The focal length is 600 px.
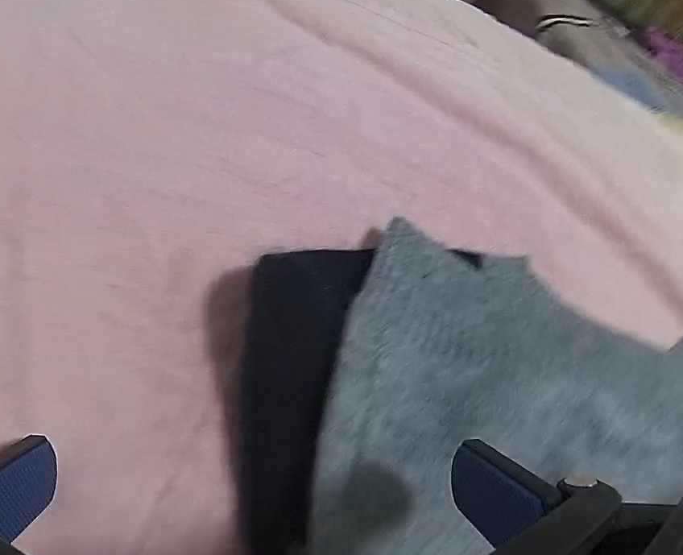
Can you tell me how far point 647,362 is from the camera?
27.5cm

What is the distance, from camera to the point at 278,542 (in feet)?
0.498

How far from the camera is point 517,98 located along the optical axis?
0.457 meters

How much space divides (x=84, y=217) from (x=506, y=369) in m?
0.163

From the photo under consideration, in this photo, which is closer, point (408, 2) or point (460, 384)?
point (460, 384)

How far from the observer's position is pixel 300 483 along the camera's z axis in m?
0.163

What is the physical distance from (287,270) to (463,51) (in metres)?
0.342

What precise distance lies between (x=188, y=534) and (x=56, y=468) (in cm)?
4.2

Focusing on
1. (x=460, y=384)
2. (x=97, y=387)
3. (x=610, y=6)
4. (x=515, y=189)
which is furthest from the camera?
(x=610, y=6)

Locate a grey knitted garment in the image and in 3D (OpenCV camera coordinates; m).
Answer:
(545,407), at (0.078, 0.048, 0.215)

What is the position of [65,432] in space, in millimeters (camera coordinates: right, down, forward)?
(-76, 43, 150)

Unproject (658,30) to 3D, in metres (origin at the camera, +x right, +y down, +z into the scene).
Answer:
(0.881, -0.670, 1.378)

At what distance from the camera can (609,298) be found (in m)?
0.339

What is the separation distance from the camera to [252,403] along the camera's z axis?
6.82 inches

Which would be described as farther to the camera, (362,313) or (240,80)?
(240,80)

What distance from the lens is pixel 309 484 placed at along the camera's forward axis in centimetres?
16.2

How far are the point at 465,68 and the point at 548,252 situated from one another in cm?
18.4

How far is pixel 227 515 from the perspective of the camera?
0.160 metres
